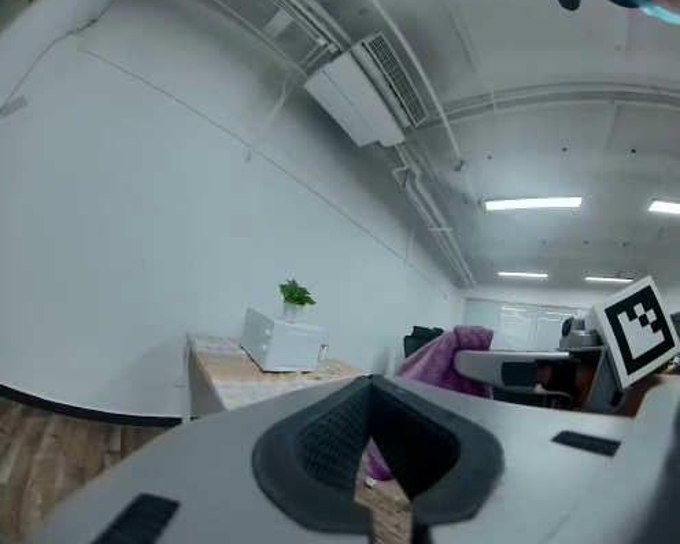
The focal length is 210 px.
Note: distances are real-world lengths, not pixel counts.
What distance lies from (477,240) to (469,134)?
3282 millimetres

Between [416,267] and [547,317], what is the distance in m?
4.696

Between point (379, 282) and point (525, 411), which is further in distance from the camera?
point (379, 282)

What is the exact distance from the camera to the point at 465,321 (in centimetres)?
570.0

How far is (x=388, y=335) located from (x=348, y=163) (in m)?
2.455

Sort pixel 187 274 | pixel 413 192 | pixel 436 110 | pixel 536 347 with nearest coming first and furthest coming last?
pixel 187 274, pixel 436 110, pixel 413 192, pixel 536 347

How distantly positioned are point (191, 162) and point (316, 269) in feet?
4.405

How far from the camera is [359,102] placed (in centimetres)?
152.8

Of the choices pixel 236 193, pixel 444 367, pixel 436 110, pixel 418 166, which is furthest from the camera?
pixel 418 166

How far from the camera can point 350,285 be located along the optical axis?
2374 millimetres

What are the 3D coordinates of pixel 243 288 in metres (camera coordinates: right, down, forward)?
(-0.731, 0.121, 1.510)

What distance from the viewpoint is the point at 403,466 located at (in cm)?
6.9

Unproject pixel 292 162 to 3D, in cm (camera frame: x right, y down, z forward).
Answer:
(-43.7, -97.8, 173.3)

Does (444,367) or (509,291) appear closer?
(444,367)

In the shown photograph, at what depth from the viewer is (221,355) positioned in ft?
3.131

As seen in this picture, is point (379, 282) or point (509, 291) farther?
point (509, 291)

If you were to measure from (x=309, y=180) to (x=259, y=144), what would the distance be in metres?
0.547

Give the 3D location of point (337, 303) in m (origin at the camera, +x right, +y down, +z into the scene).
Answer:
(-0.025, 0.343, 2.235)

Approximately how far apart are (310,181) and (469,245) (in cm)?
474.0

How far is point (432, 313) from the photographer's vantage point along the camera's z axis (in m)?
4.367

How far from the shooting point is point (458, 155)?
1.811 meters

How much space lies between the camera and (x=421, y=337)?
8.483 feet

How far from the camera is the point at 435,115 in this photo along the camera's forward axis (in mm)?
1792
